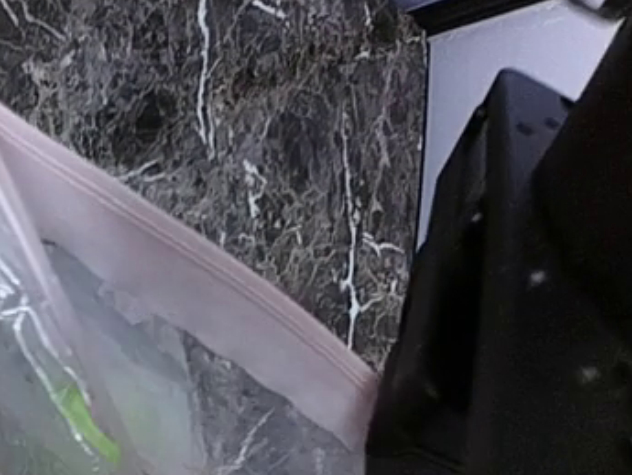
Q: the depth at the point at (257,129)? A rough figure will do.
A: 50 cm
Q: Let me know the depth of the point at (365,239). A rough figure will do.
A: 59 cm
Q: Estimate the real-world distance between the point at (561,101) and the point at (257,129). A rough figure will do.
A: 39 cm
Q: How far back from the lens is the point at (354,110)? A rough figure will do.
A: 60 cm
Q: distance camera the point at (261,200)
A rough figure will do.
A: 49 cm
